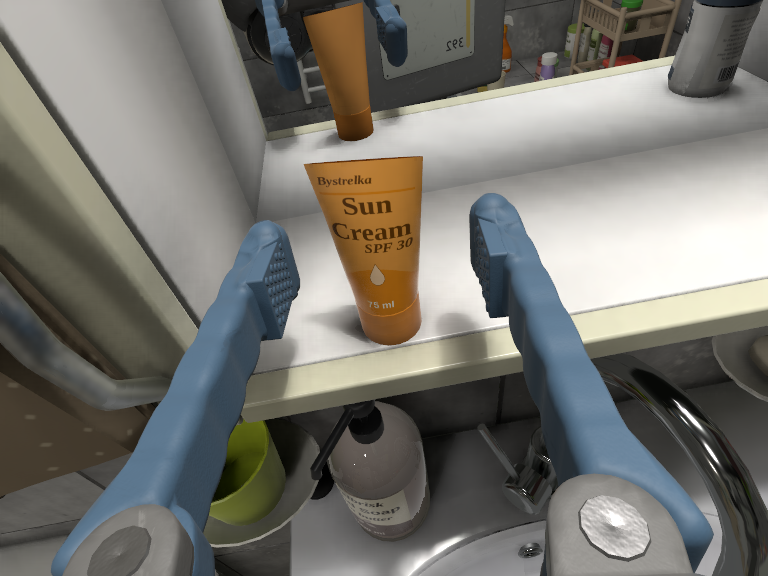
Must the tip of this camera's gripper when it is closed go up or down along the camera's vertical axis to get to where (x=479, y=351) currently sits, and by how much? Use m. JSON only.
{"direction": "down", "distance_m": 0.045}

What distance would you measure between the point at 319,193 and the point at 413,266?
1.91 inches

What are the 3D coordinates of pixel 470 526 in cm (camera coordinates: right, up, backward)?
(9.5, -26.1, -48.5)

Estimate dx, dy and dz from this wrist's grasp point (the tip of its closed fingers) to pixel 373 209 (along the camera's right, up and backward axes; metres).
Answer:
(-0.003, 0.013, 0.010)

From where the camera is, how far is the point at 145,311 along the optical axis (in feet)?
0.494

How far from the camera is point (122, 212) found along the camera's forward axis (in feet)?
0.466

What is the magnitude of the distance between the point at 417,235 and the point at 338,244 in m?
0.032

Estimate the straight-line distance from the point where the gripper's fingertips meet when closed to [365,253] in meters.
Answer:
0.007

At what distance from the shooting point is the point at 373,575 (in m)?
0.465

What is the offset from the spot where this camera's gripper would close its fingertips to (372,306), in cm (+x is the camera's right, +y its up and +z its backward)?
(-0.4, -2.4, -1.8)

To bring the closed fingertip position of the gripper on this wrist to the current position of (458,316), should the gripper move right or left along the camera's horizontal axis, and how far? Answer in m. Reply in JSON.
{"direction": "right", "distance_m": 0.038}

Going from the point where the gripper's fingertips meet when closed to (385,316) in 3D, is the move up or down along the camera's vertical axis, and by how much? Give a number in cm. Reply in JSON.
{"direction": "down", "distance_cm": 2.9}

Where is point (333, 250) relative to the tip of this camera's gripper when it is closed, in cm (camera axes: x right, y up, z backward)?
(-2.9, 0.6, -9.0)

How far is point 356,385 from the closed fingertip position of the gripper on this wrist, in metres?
0.066

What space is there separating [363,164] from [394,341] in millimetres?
87

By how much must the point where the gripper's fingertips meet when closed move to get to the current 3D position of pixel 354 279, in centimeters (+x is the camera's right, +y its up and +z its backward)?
(-1.1, -1.3, -1.3)

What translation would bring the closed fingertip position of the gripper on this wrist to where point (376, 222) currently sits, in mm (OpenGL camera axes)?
(-2, 9, 7)

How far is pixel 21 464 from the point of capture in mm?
164

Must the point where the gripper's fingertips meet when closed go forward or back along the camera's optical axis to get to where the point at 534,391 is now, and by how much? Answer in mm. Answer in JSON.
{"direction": "back", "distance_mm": 65}

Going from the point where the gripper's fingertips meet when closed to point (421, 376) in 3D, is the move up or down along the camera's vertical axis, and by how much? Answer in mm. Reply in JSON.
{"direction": "down", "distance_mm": 56}
